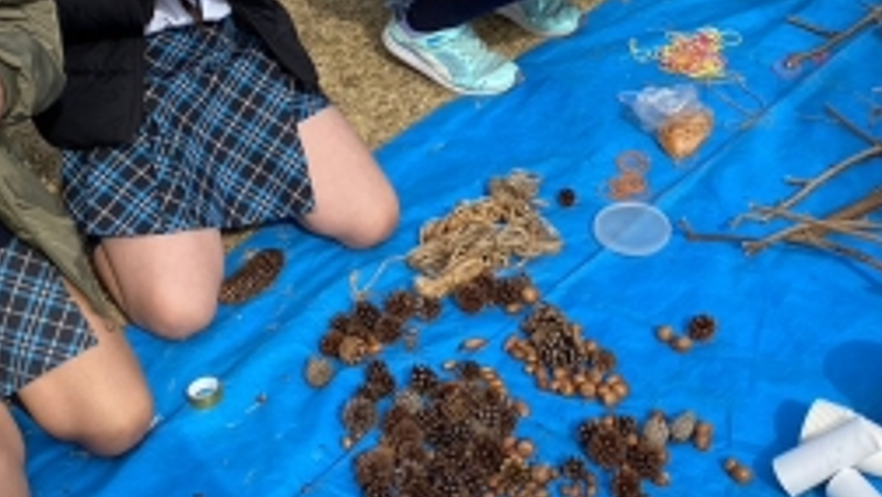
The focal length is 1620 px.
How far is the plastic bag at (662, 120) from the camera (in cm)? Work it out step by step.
Opposite edges: (635, 90), (691, 157)
True size ~ 20.2 cm
Apparent size = sqrt((691 - 635)**2 + (157 - 90)**2) = 87 px
Distance = focal length * true size / apparent size = 1620 * 20.2 / 87 = 376.1 cm
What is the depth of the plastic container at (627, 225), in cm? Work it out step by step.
Opposite edges: (591, 228), (672, 228)
True size ~ 17.2 cm
Apparent size = 672 - 591 = 81 px
Distance = focal length * true size / apparent size = 1620 * 17.2 / 81 = 344.0 cm
